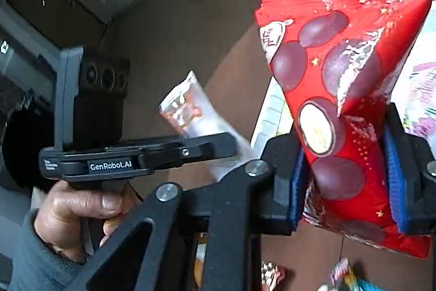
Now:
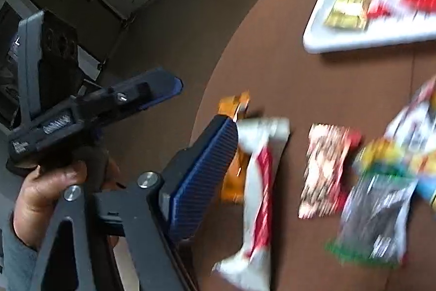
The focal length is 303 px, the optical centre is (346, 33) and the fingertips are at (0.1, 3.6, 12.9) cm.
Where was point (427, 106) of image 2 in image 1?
[339, 290]
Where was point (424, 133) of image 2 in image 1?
out of view
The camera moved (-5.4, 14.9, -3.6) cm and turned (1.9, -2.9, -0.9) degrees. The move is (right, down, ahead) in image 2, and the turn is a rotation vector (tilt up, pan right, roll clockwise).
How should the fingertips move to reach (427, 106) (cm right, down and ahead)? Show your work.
Match in image 1: (339, 290)
Lens distortion: too large to triangulate
Depth by eye ≈ 19.9 cm
Right of the camera ≈ 5.6 cm
Down from the camera ≈ 5.1 cm
Offset = (right, down, depth) - fingertips = (5.6, 5.1, 19.9) - (0.1, 3.6, 12.9) = (5.5, 1.5, 7.0) cm
Between the fingers? no
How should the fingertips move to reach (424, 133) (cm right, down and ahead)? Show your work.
Match in image 1: out of view, so can't triangulate
Depth by eye ≈ 18.4 cm
Right of the camera ≈ 5.1 cm
Down from the camera ≈ 6.5 cm
Offset = (right, down, depth) - fingertips = (5.1, 6.5, 18.4) - (0.1, 3.6, 12.9) = (5.0, 2.9, 5.5) cm
Between the fingers? no
